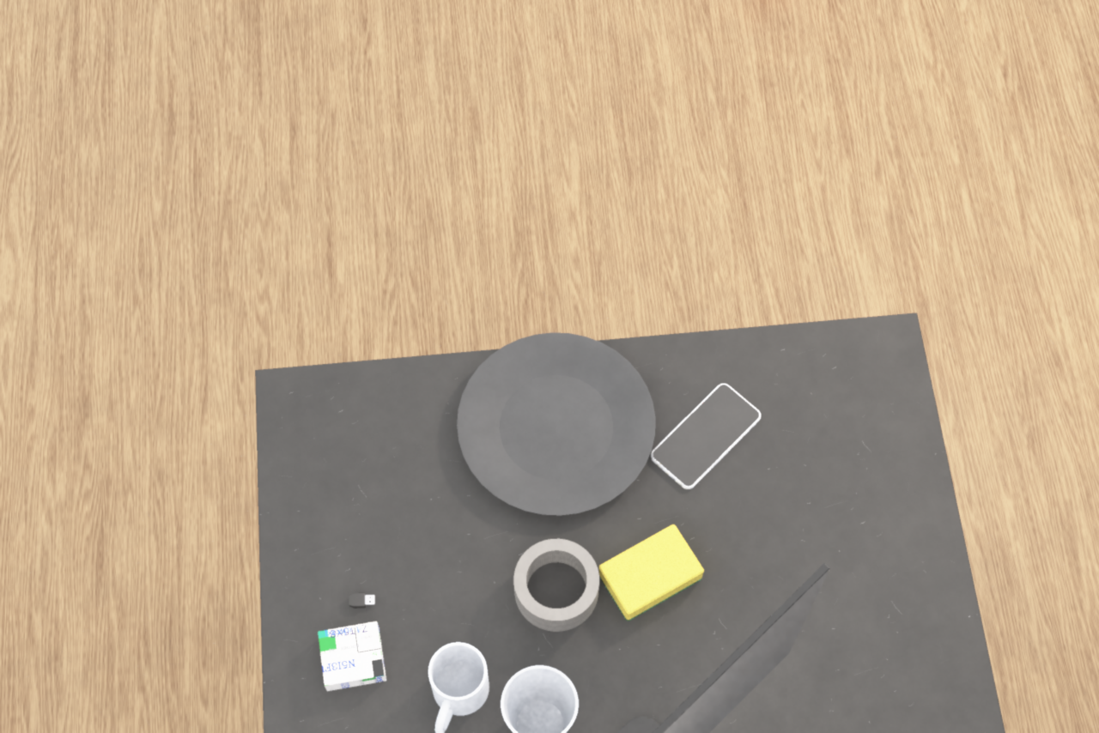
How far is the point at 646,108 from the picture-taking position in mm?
3349

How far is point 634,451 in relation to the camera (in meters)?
2.192

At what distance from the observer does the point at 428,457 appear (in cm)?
220.5

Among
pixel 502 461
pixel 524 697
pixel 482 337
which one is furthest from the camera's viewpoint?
pixel 482 337

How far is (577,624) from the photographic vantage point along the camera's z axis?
6.893 ft

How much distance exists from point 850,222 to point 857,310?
0.190m

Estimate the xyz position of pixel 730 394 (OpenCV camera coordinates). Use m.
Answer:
(0.241, 0.037, 2.234)

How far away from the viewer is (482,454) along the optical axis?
219.2 cm

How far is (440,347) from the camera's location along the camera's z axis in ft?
10.257

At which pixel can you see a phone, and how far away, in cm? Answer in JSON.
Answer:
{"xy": [705, 436], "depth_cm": 220.8}

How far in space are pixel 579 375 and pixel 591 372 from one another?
0.017m

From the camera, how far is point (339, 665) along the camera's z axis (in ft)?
6.754

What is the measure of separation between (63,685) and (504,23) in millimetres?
1563

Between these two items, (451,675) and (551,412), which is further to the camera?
(551,412)

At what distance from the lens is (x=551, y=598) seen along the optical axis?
212.4 centimetres

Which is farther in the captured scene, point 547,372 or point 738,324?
point 738,324

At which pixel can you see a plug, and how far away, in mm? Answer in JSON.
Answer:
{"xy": [361, 600], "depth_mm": 2112}

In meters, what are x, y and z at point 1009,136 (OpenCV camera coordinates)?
(0.912, -0.457, 3.320)

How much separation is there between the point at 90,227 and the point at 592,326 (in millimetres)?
993
